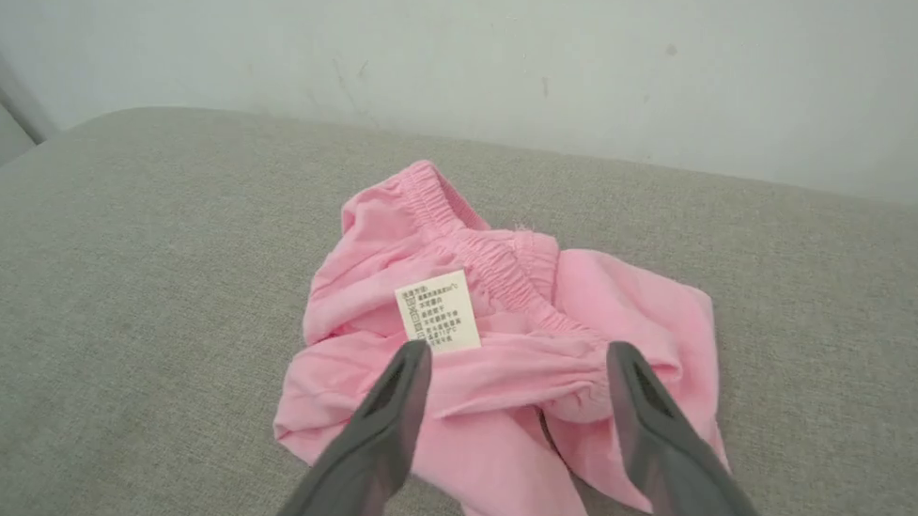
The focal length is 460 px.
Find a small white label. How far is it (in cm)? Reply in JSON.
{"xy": [433, 299], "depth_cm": 15.6}
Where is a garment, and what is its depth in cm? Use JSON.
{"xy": [563, 302], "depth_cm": 20.8}
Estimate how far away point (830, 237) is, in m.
0.304
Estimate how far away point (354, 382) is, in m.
0.182
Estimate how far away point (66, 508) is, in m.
0.194
